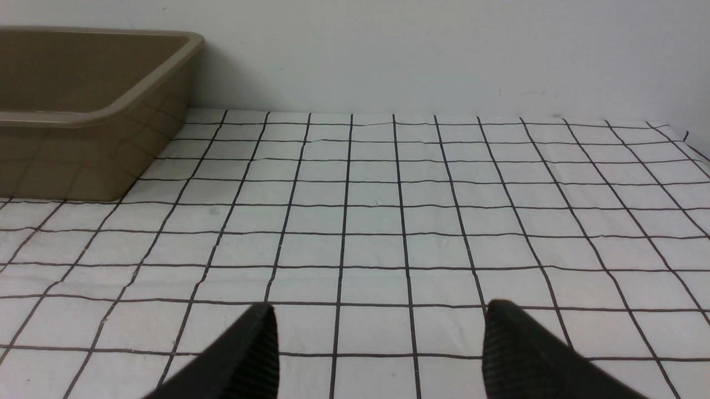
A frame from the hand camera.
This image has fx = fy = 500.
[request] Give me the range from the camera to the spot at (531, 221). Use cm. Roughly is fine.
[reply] 42cm
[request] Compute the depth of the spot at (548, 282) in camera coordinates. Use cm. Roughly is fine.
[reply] 36cm
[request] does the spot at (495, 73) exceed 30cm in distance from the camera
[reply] yes
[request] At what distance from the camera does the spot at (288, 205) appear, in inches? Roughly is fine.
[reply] 17in
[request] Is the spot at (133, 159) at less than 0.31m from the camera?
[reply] no
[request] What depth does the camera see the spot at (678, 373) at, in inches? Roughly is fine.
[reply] 12in
